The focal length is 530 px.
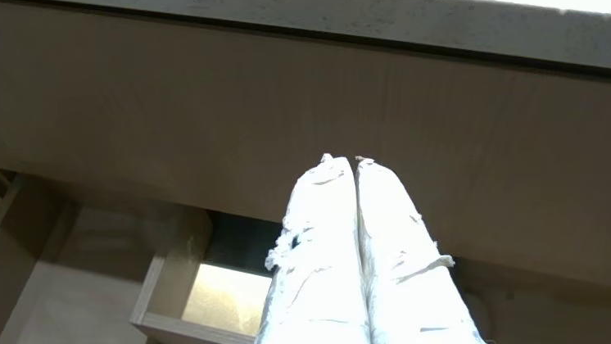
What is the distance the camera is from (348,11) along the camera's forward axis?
312mm

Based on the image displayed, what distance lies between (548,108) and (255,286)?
0.55 meters

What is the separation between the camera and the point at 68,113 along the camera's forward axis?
0.52 m

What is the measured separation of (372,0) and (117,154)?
1.211 feet

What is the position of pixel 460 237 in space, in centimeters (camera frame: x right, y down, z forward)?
(16.2, 6.9, 54.9)

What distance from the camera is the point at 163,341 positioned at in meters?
0.71

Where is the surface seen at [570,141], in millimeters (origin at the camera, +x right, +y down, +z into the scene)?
(193, -22, 387)

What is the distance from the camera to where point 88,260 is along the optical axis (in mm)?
809

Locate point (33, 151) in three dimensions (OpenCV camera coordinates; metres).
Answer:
(-0.318, -0.023, 0.617)

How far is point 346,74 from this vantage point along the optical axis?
0.38 metres

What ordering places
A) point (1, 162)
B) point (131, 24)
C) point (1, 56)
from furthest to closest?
1. point (1, 162)
2. point (1, 56)
3. point (131, 24)

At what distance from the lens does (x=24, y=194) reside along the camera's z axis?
0.76 metres

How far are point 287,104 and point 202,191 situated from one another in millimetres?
218

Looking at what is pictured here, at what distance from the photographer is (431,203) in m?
0.50

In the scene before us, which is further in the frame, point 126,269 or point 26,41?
point 126,269

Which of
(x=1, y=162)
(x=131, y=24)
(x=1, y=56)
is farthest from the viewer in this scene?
(x=1, y=162)

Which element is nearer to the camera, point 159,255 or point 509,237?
point 509,237

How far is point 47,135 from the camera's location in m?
0.57

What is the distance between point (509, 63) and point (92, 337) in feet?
2.21

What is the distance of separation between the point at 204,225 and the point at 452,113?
50.3 cm

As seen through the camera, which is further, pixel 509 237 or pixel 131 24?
pixel 509 237

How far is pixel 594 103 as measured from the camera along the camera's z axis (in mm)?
351

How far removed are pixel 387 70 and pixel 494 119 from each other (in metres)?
0.09
